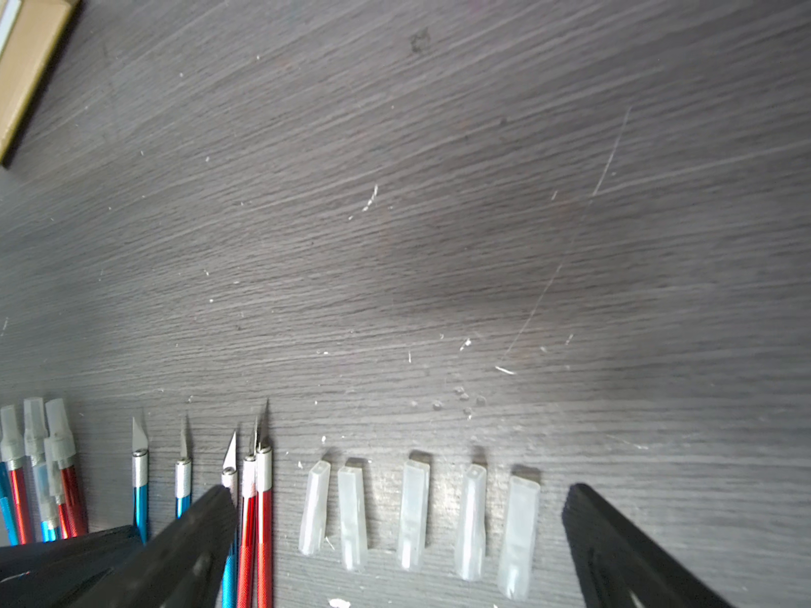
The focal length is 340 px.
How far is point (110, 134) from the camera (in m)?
0.21
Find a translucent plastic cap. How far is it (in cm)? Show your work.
Location: (469, 552)
Edges: (466, 580), (479, 465)
Size in the image = √((479 - 466)² + (580 - 465)²) = 116 px
Physical size ≈ 4.7 cm
Depth = focal length × physical size / size in the image = 340 × 4.7 / 116 = 13.8 cm
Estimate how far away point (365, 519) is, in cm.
16.8
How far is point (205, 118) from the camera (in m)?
0.18
